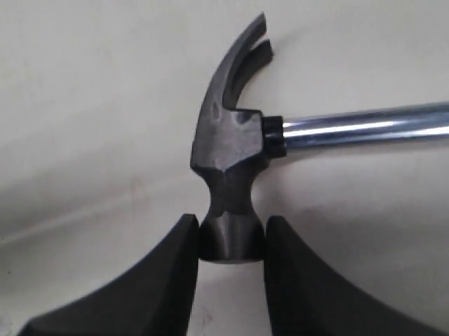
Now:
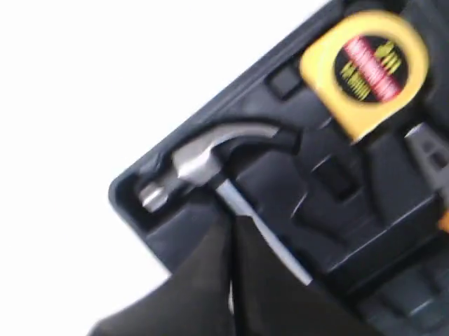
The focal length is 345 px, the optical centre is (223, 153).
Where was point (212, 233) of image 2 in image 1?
on the gripper
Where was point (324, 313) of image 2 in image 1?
on the gripper
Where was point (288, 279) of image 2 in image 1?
on the gripper
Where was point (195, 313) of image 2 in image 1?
on the gripper
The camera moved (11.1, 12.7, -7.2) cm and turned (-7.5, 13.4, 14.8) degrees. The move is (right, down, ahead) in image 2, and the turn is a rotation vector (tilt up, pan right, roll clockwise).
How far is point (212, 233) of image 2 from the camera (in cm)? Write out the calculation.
Match in image 1: it moves with the camera, so can't triangulate
Estimated depth: about 10.1 cm
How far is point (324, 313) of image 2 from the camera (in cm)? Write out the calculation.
Match in image 1: it moves with the camera, so can't triangulate
Estimated depth: about 6.2 cm
